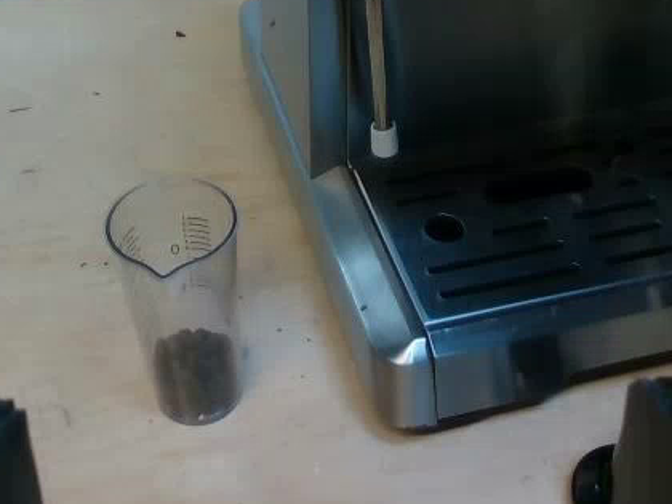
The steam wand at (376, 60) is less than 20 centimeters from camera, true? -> no
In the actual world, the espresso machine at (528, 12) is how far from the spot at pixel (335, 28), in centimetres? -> 9.4
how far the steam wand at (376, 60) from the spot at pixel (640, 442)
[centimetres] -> 32.9
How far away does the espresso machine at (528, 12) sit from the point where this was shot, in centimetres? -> 45.8
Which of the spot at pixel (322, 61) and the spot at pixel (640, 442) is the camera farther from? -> spot at pixel (322, 61)
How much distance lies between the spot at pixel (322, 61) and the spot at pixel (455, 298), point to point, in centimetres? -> 12.4
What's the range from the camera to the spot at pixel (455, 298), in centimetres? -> 42.6
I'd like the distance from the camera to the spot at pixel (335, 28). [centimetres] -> 43.3
